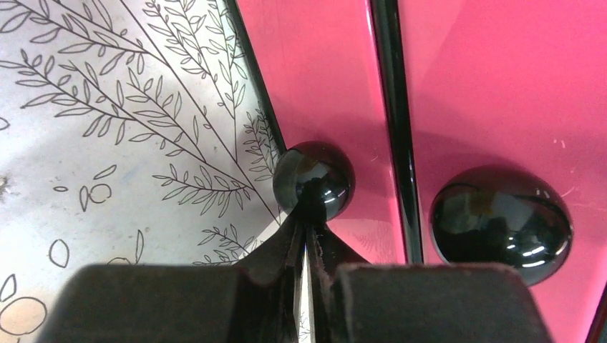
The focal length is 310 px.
When the spot at column 387, row 132 and the spot at column 200, row 216 are compared by distance to the camera, the closer is the spot at column 387, row 132.
The Euclidean distance from the spot at column 387, row 132 to the spot at column 73, row 85 measures 90 mm.
The straight-line distance between the spot at column 581, row 136 and the spot at column 200, row 216 is 117 mm.
The spot at column 581, row 136 lies at roughly 64 mm from the camera.
The distance between the camera and the spot at column 73, row 85 comes out to 84 mm.
